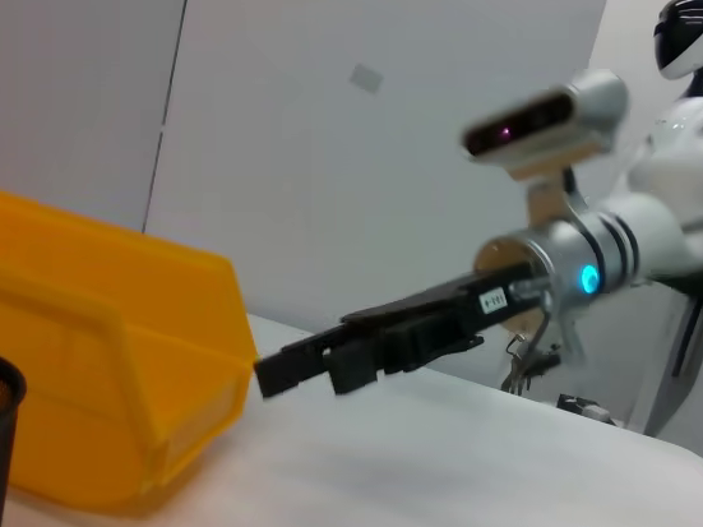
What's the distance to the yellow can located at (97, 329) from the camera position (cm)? 37.8 centimetres
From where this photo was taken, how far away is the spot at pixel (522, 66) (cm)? 73.5 centimetres
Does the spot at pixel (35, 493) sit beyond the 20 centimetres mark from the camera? yes
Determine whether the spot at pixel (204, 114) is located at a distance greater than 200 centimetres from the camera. no
